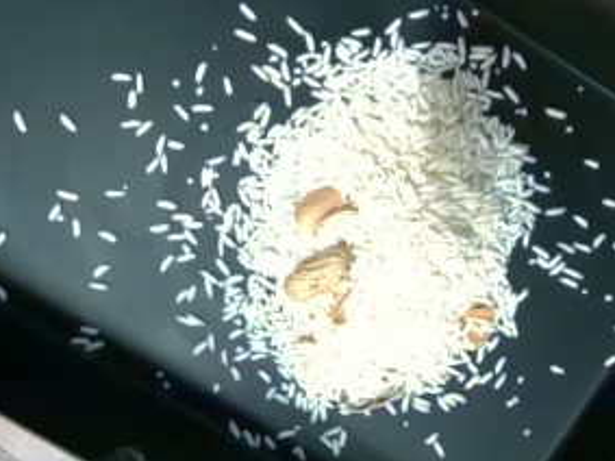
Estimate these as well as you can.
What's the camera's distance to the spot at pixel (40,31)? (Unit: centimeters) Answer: Somewhere near 23.5 cm.
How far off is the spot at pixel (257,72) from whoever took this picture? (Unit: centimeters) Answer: It's about 22.9 cm away.
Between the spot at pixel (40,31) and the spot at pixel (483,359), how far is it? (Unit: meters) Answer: Estimated: 0.180 m.
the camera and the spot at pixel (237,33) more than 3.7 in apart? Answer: yes
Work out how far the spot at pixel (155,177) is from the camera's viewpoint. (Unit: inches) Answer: The spot at pixel (155,177) sits about 9.4 in away.
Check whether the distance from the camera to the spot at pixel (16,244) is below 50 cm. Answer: yes
